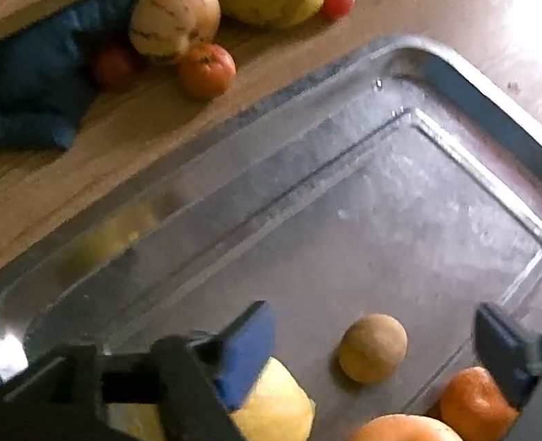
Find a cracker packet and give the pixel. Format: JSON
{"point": null}
What's the distance to pixel (532, 252) from the camera position, in centimeters? Round it. Format: JSON
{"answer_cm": 24}
Please report the distance between the lens and pixel (126, 195). [centimeters] Round it. Format: JSON
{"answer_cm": 23}
Give the pixel coordinates of a yellow fruit. Format: JSON
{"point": [274, 406]}
